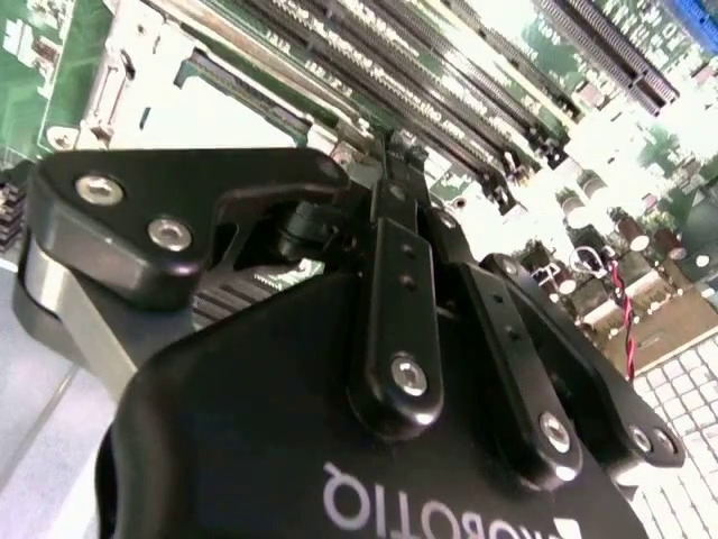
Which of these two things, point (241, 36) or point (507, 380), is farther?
point (241, 36)

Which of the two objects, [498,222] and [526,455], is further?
[498,222]

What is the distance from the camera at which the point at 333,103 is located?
0.14 m

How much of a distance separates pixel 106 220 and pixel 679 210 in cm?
18.1

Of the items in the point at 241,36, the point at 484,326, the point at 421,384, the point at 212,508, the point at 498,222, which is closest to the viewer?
the point at 212,508

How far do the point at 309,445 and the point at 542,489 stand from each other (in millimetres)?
41

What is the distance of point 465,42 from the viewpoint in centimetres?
12.6

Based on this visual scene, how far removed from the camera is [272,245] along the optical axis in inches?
4.53

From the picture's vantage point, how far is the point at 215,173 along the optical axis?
0.10 metres

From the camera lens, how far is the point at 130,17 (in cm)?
12.1

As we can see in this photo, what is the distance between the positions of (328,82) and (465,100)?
1.66 inches

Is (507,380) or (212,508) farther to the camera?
(507,380)

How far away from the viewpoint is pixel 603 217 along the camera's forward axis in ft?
0.53

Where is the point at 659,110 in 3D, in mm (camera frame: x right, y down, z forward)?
(88, -46, 127)

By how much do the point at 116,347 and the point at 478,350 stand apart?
6.7 centimetres

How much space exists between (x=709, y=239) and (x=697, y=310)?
0.090 feet

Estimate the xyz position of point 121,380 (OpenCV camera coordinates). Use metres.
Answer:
(-0.037, 0.018, 0.069)

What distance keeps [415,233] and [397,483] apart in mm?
67

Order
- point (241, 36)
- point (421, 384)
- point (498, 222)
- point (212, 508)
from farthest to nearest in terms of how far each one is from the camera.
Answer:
point (498, 222) → point (241, 36) → point (421, 384) → point (212, 508)

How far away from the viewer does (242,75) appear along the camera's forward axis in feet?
0.43

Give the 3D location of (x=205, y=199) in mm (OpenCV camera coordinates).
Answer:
(-29, -13, 87)

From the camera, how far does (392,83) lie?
13.4cm

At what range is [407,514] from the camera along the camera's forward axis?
0.06 metres
